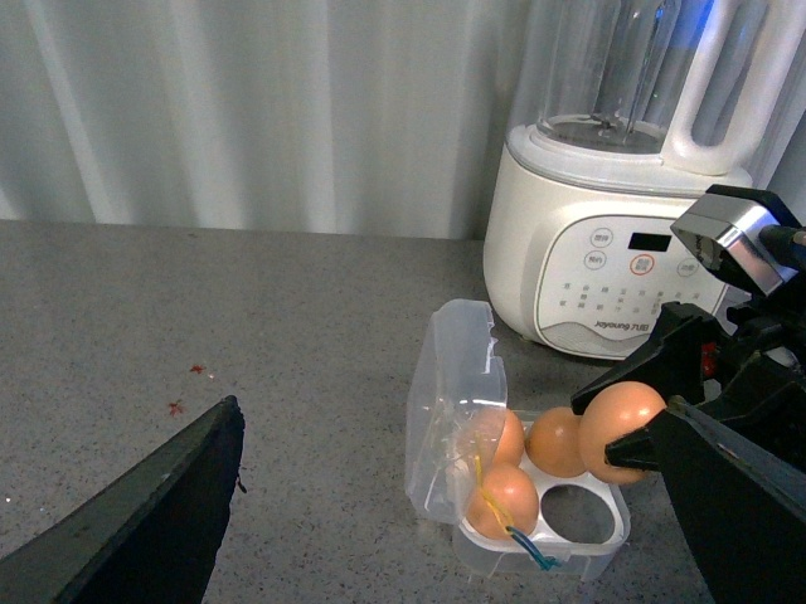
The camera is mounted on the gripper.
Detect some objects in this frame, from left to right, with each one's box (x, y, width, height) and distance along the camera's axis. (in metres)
1. white plastic holder: [406, 299, 224, 281]; 0.233 m
2. white blender: [484, 0, 322, 359]; 0.472 m

